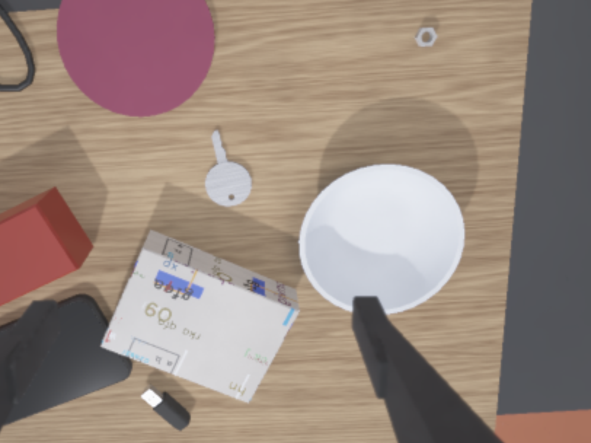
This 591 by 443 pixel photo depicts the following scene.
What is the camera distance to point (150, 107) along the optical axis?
0.296 m

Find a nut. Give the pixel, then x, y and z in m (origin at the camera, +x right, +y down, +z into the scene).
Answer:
(431, 37), at (0.075, -0.102, 0.296)

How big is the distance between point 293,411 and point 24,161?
0.247 m

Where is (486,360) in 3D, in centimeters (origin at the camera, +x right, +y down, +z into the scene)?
(12.7, 9.2, 38.5)

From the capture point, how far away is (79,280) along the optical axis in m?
0.338

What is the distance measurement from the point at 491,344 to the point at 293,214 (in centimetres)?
16.3

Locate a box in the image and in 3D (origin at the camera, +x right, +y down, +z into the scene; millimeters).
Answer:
(201, 318), at (-57, 58, 324)

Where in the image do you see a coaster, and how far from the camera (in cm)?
(136, 35), 28.0 cm

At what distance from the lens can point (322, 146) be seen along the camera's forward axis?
1.042 ft

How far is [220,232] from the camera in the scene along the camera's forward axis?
33.3cm

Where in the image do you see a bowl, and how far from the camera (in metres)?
[382, 238], 0.339 metres

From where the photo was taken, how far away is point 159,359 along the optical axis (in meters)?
0.333

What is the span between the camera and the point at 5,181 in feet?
1.013

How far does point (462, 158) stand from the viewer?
328 millimetres

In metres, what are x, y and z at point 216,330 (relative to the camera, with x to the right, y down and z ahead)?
(-0.049, 0.066, 0.328)

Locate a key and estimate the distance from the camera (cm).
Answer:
[227, 178], 31.7 cm

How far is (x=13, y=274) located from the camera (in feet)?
0.976
